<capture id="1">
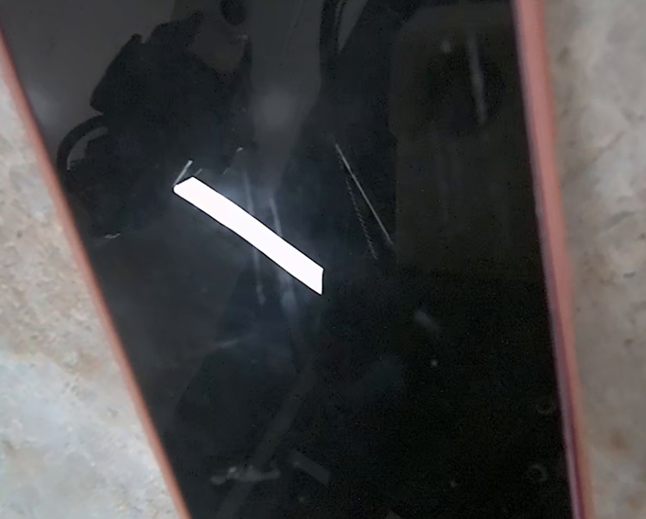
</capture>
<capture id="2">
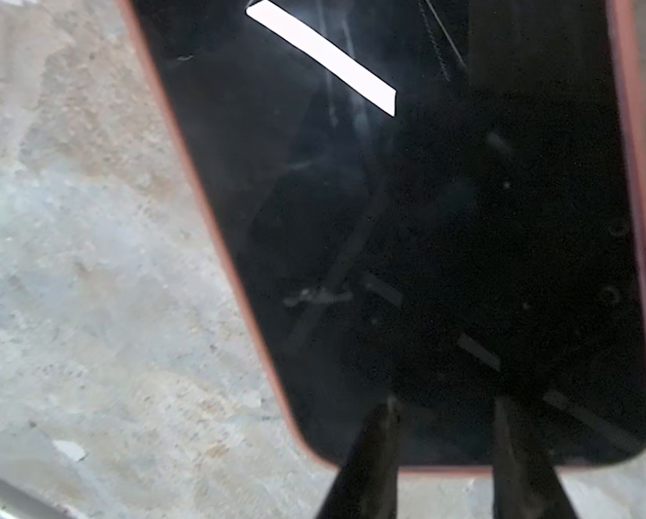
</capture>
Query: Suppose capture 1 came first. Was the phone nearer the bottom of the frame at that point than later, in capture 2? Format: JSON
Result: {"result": "yes"}
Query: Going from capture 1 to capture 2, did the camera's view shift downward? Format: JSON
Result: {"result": "yes"}
